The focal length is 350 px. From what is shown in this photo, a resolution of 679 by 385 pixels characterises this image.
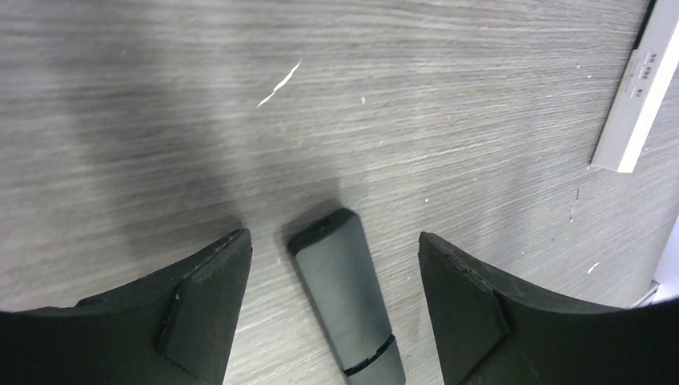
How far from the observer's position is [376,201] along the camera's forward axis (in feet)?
0.614

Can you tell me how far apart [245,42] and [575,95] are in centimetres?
25.6

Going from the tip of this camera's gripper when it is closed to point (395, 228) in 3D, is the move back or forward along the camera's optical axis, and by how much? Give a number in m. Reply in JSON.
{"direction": "forward", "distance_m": 0.053}

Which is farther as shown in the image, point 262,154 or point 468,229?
point 468,229

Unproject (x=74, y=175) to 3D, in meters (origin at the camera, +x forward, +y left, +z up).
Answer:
(0.112, 0.087, 0.006)

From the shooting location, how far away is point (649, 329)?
43 millimetres

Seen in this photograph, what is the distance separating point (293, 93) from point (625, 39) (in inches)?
11.62

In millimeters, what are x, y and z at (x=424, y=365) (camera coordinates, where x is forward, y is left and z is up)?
(272, -67, -136)

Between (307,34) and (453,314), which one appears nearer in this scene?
(453,314)

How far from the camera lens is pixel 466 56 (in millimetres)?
189

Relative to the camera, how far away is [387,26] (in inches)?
6.16

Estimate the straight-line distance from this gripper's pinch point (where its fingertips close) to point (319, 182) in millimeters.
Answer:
28

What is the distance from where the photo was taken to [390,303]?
22.2 centimetres

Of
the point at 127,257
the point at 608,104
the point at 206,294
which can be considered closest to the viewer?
the point at 206,294

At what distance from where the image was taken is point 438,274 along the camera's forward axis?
0.119 meters

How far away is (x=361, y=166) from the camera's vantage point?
174mm

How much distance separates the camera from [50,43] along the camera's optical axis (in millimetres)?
99

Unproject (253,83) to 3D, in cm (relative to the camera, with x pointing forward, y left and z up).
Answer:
(13.3, 3.3, 4.2)

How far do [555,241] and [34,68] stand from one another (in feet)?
1.253

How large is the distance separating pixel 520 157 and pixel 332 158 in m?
0.161

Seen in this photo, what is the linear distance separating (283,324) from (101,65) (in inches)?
5.44

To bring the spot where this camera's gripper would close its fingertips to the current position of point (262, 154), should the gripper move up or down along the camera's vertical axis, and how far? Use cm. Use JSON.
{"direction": "up", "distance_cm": 3.4}

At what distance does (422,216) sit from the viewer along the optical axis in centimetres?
21.1

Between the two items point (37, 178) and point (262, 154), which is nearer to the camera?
point (37, 178)

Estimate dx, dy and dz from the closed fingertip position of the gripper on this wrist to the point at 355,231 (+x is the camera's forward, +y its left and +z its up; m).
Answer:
(0.023, -0.011, -0.001)

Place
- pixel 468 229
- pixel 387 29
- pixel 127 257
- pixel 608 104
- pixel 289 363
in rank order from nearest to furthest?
pixel 127 257
pixel 387 29
pixel 289 363
pixel 468 229
pixel 608 104

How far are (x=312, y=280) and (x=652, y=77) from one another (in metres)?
0.316
